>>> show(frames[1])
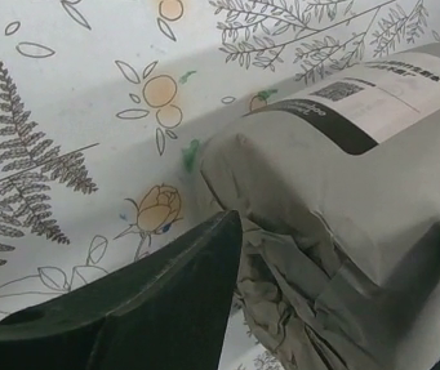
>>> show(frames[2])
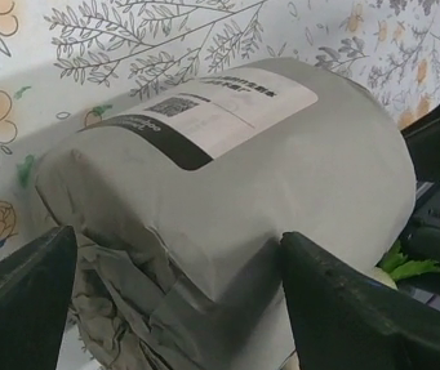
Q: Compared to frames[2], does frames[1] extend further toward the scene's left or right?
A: Left
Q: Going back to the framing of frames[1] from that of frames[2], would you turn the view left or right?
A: Left
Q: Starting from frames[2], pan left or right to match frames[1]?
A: Left
